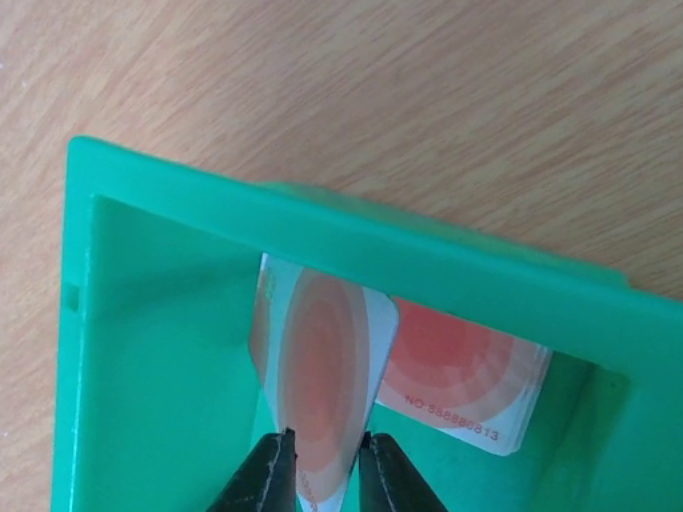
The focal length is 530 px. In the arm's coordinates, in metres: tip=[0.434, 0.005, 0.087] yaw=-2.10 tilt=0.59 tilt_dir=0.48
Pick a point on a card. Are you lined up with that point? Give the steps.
Card: at (462, 378)
Spot straight below the gripper: (432, 368)
Gap right in the image ≈ 0.008 m
Gap up in the image ≈ -0.001 m
Image right, in the arm's axes = (cos(yaw), sin(yaw)) = (cos(-2.10), sin(-2.10)) = (-0.505, -0.863)
Image up, in the arm's axes = (-sin(yaw), cos(yaw)) = (0.863, -0.505)
Move = gap right * image right + gap up * image up = 0.008 * (-0.505, -0.863) + (-0.001) * (0.863, -0.505) = (-0.005, -0.006) m
Goal = tip + move = (0.434, 0.005) + (-0.005, -0.006) = (0.429, -0.001) m
Distance to move = sqrt((-0.005)^2 + (-0.006)^2) = 0.008 m
Lined up (within 0.02 m)? 0.008 < 0.02, so yes
